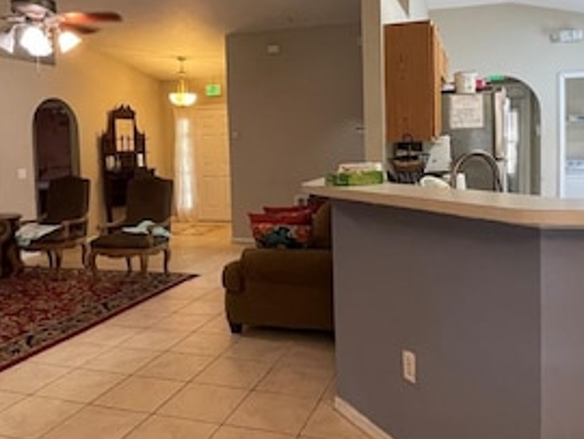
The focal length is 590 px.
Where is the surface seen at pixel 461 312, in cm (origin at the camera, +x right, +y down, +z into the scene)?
(60, 32, 209)

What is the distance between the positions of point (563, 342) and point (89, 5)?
20.1 ft

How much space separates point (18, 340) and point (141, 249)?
1629 mm

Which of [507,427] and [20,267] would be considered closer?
[507,427]

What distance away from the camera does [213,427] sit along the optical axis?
285 centimetres

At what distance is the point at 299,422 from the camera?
2.87m

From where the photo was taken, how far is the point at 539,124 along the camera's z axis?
6.04m

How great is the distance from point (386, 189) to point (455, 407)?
2.88 ft

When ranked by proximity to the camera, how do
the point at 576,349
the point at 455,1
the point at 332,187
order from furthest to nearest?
the point at 455,1 → the point at 332,187 → the point at 576,349

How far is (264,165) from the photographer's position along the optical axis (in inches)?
302

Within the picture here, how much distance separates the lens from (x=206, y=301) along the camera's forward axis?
16.8ft

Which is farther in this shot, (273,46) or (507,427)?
(273,46)

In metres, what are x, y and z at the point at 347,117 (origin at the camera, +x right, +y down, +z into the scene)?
(0.69, -1.29, 7.29)

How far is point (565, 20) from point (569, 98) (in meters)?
1.95

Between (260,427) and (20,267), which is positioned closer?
(260,427)

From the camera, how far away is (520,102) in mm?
6195

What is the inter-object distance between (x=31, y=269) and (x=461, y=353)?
17.7 ft

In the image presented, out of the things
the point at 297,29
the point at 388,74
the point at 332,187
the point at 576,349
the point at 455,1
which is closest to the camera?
the point at 576,349

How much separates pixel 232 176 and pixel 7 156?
2740 mm

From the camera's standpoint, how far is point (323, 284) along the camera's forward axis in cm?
392

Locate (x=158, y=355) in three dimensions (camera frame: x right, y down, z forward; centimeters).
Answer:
(-86, 86, 383)

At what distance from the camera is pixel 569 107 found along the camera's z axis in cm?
758

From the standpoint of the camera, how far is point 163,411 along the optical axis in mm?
3018
